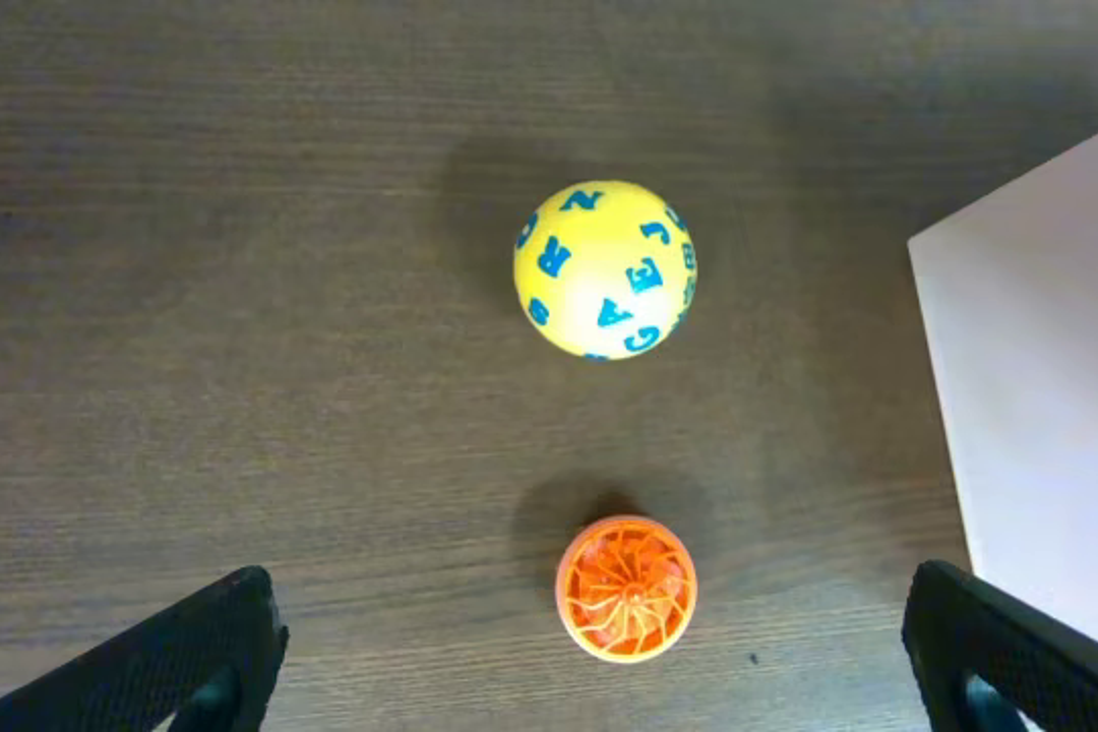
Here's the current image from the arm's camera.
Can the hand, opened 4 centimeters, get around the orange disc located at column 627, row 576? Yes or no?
No.

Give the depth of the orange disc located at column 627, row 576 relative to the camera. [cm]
23.7

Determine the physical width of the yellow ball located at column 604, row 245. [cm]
6.3

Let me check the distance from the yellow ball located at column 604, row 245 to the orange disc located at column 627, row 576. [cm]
11.7

